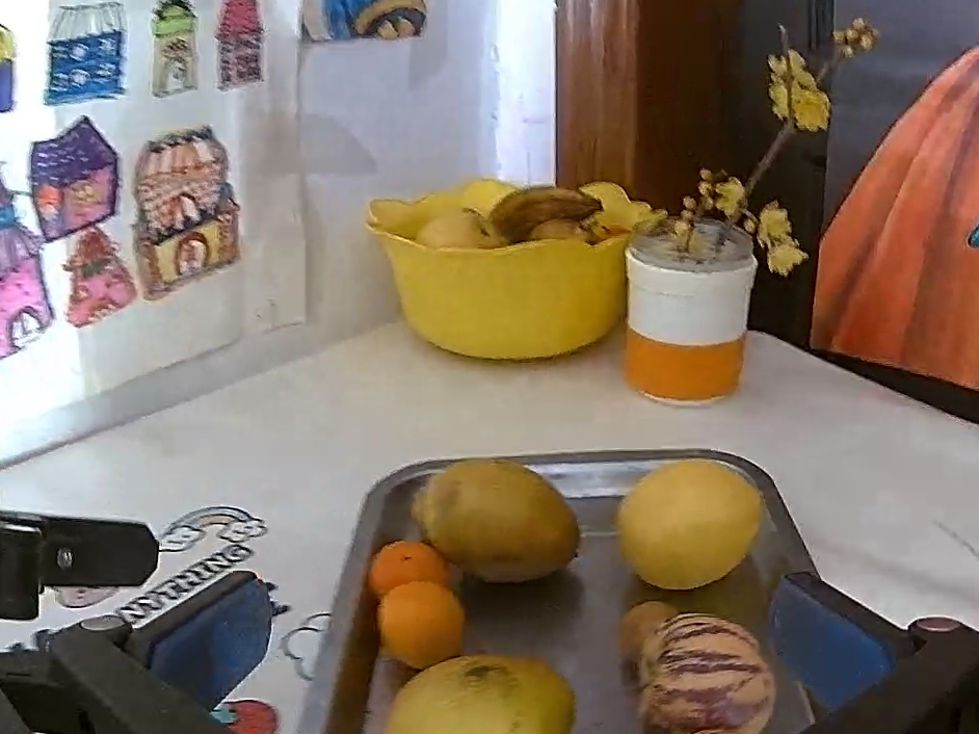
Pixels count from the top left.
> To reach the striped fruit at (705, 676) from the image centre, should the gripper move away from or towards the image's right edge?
towards
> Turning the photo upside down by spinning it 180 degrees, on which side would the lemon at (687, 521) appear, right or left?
left
